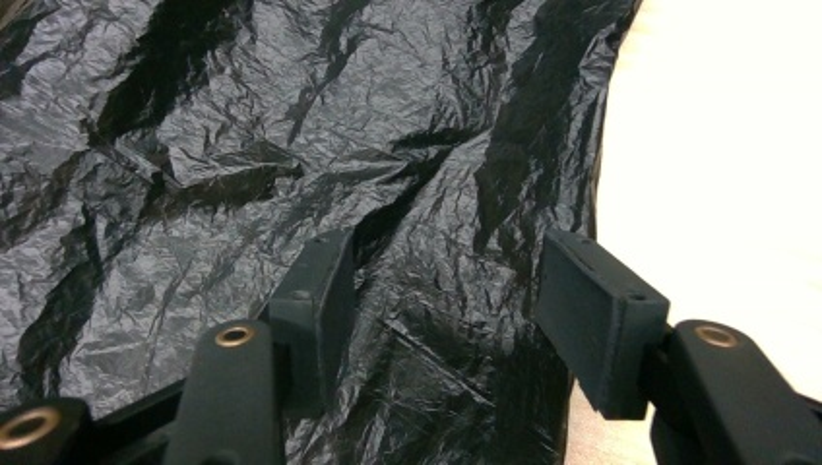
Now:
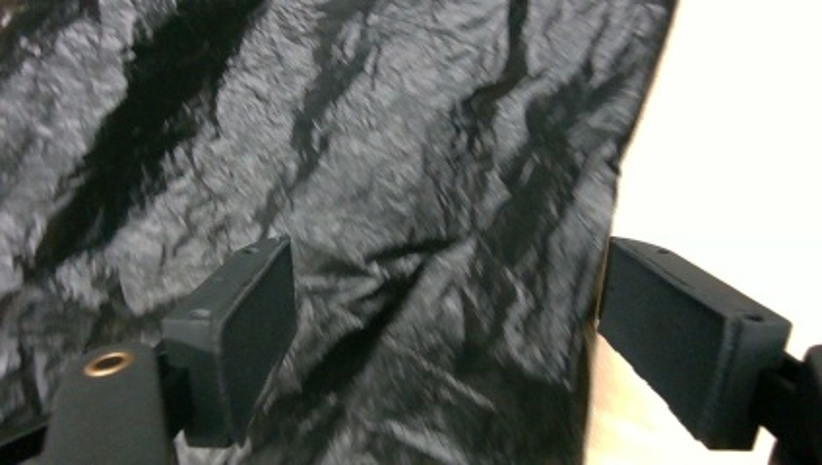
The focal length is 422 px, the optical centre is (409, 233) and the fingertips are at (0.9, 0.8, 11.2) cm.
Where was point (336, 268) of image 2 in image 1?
[364, 155]
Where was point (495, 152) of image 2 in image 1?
[508, 53]
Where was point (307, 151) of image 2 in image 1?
[335, 54]
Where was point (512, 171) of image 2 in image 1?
[523, 68]
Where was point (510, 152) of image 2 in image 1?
[521, 54]
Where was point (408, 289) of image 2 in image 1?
[430, 173]
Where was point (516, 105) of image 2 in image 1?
[526, 13]
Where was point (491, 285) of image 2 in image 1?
[506, 167]
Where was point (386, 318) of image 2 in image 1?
[411, 196]
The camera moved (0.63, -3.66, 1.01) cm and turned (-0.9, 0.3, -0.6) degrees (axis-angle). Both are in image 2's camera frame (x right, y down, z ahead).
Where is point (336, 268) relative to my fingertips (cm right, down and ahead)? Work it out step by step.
Match in image 1: (364, 155)
Lens distortion: small
Corrected for the turn = (364, 155) rotated by (0.9, -0.3, 0.6) degrees = (362, 148)
Disparity in y = 148 - 268 = -120 px
Pixels from centre = 148 - 233 = -85 px
Depth = (focal length · move down - pixels from centre · move ahead) / disparity = (422 · (-3.66) - (-85) · 1.01) / (-120) = (-1544.52 - (-85.85)) / (-120) = -1458.67 / (-120) = 12.2 cm
Right of the camera = (x - centre x) · depth / focal length = (336 - 409) · 12.2 / 422 = -2.1 cm
Down from the camera = (y - centre y) · depth / focal length = (268 - 233) · 12.2 / 422 = 1.0 cm
Offset = (right, down, depth) - fingertips = (-2.1, 1.0, 12.2) - (0.9, 0.8, 11.2) = (-3.0, 0.2, 1.0) cm
Is that point where the fingertips would close? maybe
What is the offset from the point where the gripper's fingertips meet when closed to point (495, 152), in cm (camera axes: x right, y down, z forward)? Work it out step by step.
Match in image 1: (508, 53)
Lens distortion: small
Corrected for the turn = (508, 53) rotated by (0.9, -0.3, 0.6) degrees = (508, 46)
Disparity in y = 46 - 152 = -106 px
Pixels from centre = 46 - 233 = -187 px
Depth = (focal length · move down - pixels from centre · move ahead) / disparity = (422 · (-3.66) - (-187) · 1.01) / (-106) = (-1544.52 - (-188.87)) / (-106) = -1355.65 / (-106) = 12.8 cm
Right of the camera = (x - centre x) · depth / focal length = (495 - 409) · 12.8 / 422 = 2.6 cm
Down from the camera = (y - centre y) · depth / focal length = (152 - 233) · 12.8 / 422 = -2.5 cm
Offset = (right, down, depth) - fingertips = (2.6, -2.5, 12.8) - (0.9, 0.8, 11.2) = (1.7, -3.3, 1.6) cm
Is that point where the fingertips would close? no
